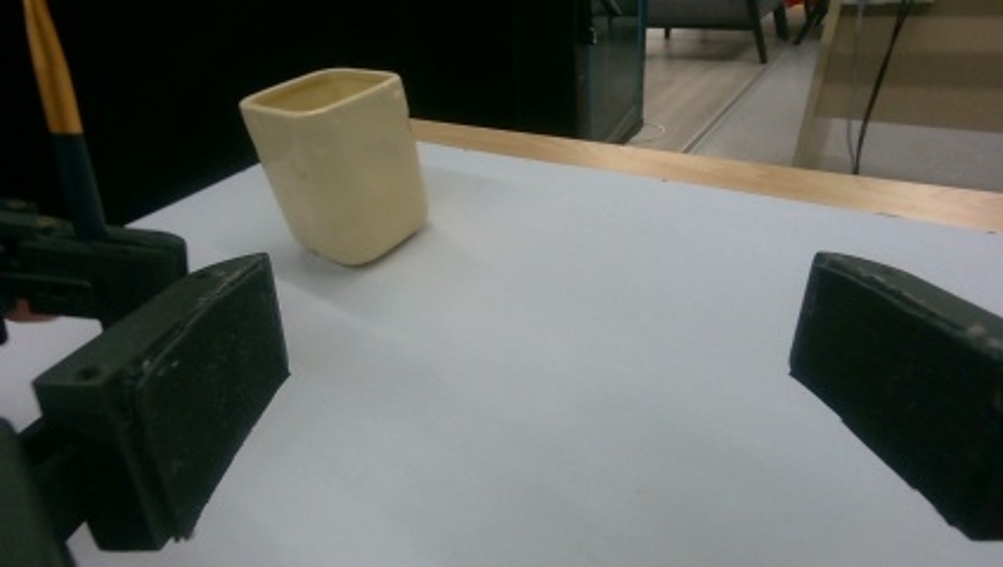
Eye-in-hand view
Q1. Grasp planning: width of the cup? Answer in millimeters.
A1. 103

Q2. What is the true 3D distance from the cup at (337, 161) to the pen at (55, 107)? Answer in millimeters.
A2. 162

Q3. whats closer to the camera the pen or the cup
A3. pen

